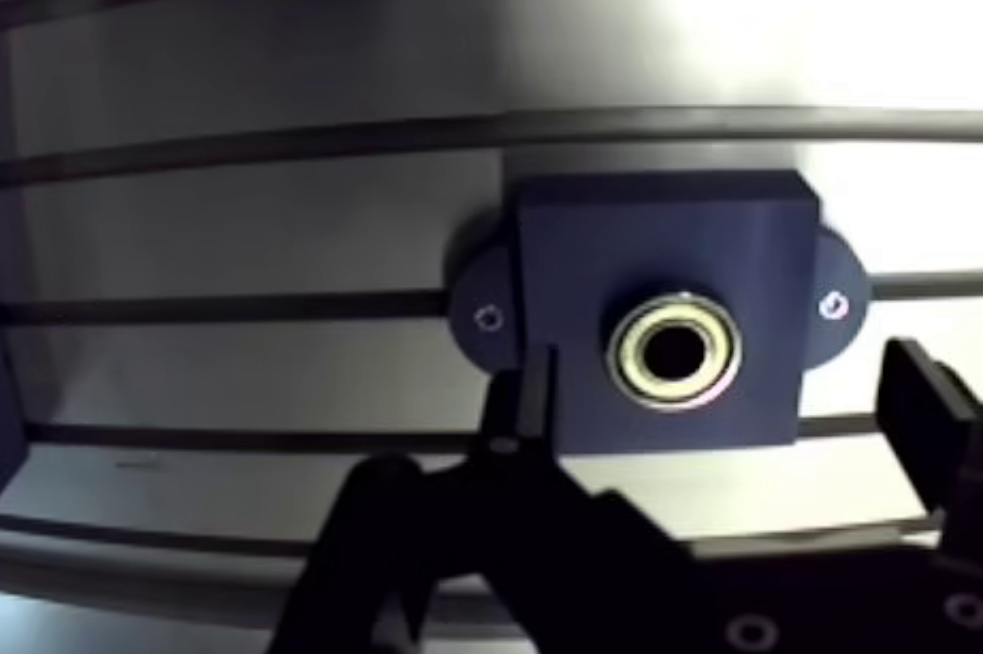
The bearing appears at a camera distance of 21.1 cm.
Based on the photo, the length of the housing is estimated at 11.8 cm.
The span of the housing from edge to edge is 7.7 cm.
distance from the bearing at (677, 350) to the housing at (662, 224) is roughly 3.5 cm
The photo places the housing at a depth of 19.7 cm.
